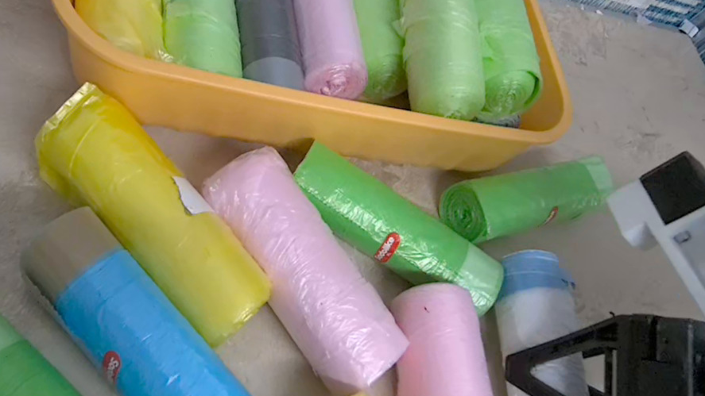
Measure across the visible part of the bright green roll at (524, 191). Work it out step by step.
Physical size: about 3.8 cm
Edge pixels: (519, 171), (533, 227)
Size in pixels = sqrt((533 - 519)^2 + (227 - 171)^2) = 58 px
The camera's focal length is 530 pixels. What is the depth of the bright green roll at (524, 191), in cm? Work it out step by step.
Depth = focal length * physical size / size in pixels = 530 * 3.8 / 58 = 34.7 cm
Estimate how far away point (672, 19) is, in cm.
68.1
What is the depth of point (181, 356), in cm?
24.2
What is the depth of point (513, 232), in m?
0.373
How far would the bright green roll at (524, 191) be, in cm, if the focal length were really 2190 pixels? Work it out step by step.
Depth = focal length * physical size / size in pixels = 2190 * 3.8 / 58 = 143.5 cm
